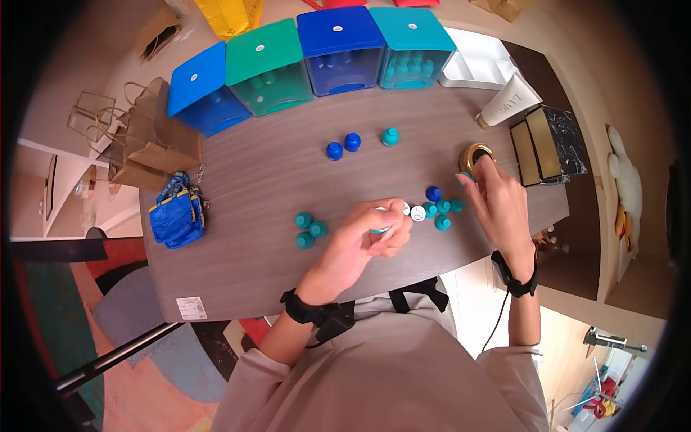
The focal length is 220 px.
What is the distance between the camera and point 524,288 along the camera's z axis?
0.232 meters

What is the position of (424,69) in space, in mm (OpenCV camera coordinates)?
(148, -275, 331)

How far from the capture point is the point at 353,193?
0.352 metres

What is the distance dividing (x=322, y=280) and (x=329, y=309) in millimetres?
56

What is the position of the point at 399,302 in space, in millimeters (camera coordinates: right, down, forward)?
(110, 180, 422)

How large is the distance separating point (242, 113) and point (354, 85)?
217 mm

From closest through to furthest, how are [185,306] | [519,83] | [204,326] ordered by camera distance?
1. [519,83]
2. [185,306]
3. [204,326]

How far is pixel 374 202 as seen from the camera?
241 mm

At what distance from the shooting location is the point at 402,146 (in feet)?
1.169

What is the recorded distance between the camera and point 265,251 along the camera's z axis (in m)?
0.350

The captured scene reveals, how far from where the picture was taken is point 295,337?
0.286 meters

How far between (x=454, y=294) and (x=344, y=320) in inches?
40.21

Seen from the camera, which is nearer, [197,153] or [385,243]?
[385,243]

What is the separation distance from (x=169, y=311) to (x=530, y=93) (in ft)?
2.634

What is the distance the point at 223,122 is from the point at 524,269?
1.839ft

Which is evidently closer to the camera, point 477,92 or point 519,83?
point 519,83

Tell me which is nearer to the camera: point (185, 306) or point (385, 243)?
point (385, 243)

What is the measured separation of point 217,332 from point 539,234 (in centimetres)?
136.3

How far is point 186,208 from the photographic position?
31.7 cm

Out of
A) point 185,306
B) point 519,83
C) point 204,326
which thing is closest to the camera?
point 519,83

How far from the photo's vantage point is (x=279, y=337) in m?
0.286

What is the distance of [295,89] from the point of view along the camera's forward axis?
351 millimetres

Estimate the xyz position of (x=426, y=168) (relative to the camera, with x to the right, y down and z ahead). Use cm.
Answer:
(13.8, -8.1, 35.6)
